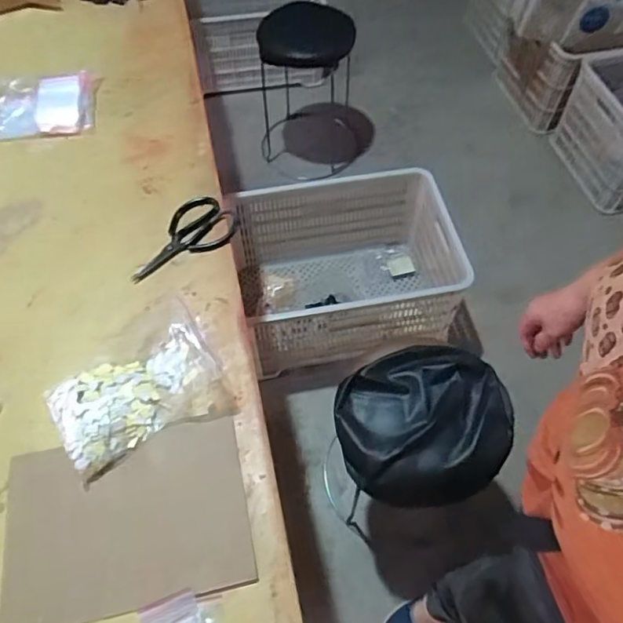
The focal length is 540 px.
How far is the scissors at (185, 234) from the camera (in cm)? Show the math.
Opposite edges: (132, 276), (236, 232)
Physical size across the line of sight ~ 17.6 cm
Size in pixels = sqrt((236 - 132)**2 + (276 - 232)**2) = 113 px
Distance = focal length * physical size / size in pixels = 540 * 17.6 / 113 = 84.1 cm
